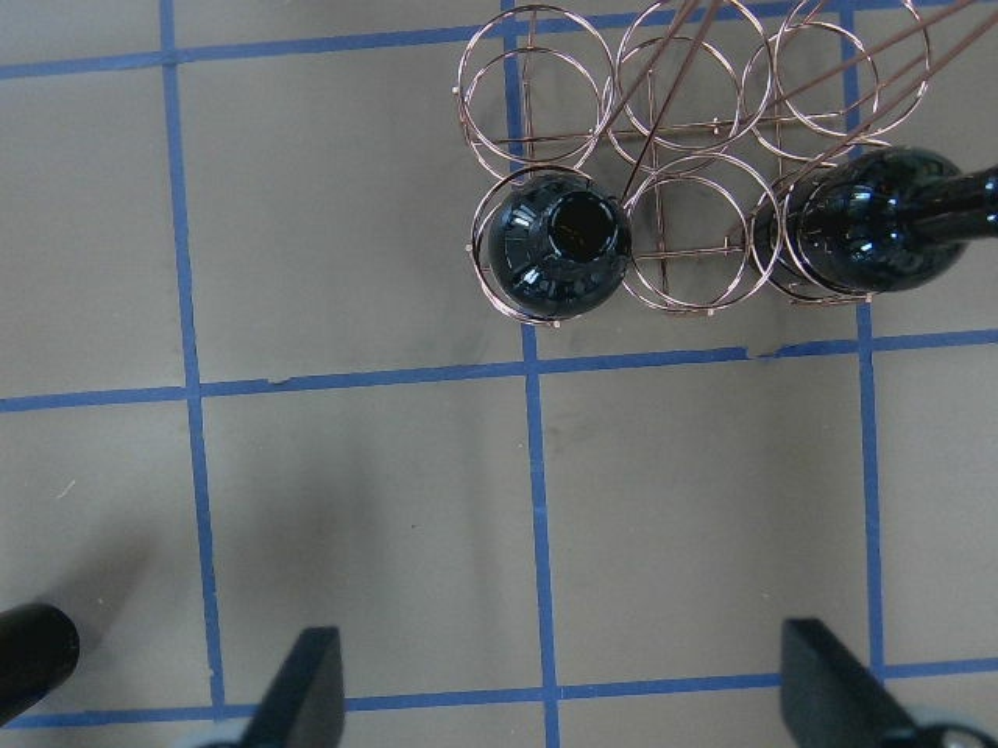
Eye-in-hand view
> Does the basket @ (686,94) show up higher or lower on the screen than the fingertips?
higher
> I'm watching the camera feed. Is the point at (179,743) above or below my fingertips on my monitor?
below
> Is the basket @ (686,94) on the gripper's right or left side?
right
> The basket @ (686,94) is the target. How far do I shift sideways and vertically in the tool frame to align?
right 0.117 m, up 0.223 m
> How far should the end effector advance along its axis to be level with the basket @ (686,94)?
approximately 0.371 m
